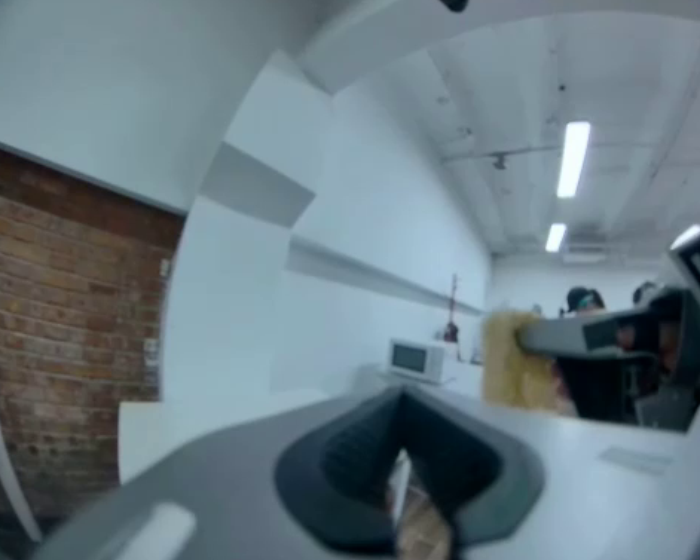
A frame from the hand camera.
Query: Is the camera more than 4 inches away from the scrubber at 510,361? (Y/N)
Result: Y
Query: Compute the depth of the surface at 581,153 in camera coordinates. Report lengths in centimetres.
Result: 115.6 centimetres
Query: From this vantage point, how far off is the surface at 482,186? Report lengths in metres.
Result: 2.569 metres
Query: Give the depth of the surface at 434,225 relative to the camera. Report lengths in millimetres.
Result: 2152 millimetres
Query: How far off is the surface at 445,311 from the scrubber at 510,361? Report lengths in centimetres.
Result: 296.7 centimetres
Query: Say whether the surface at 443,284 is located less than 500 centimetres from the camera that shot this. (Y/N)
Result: Y
